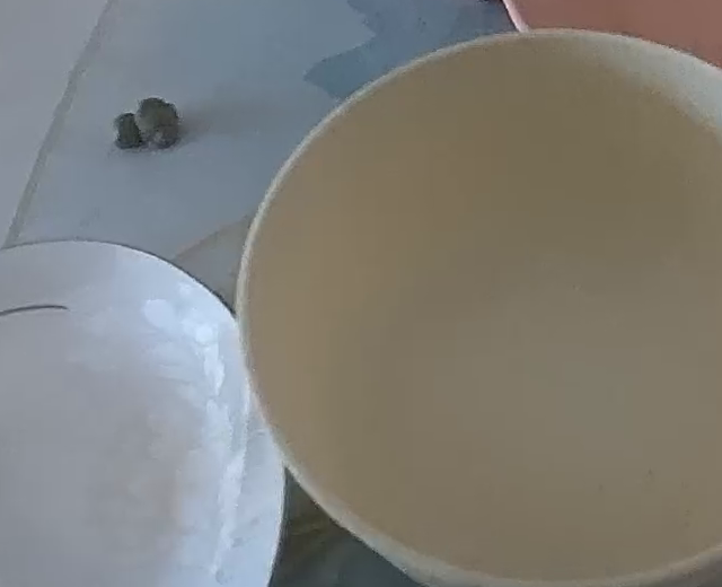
- the point at (327, 434) depth value: 14.8 cm.
- real distance the point at (75, 443) to the point at (548, 448): 12.0 cm.
- depth reading for the point at (210, 494): 18.7 cm.
- the point at (615, 18) depth value: 23.6 cm.
- closer to viewer the point at (496, 53) vs the point at (75, 443): The point at (496, 53).
- the point at (548, 448) camera range: 17.2 cm.
- the point at (108, 316) observed depth: 21.6 cm.
